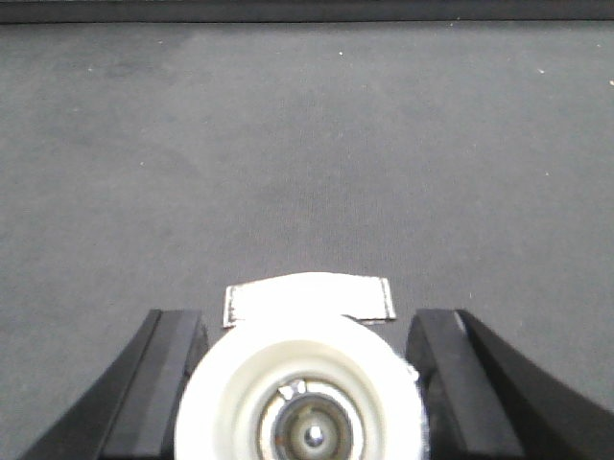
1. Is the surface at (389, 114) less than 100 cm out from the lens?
Yes
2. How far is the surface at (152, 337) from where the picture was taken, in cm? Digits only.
10.1
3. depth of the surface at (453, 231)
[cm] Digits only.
48.7
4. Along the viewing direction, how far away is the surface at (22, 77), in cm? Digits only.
73.8
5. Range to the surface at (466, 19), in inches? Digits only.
32.3
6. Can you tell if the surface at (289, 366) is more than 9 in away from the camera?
No
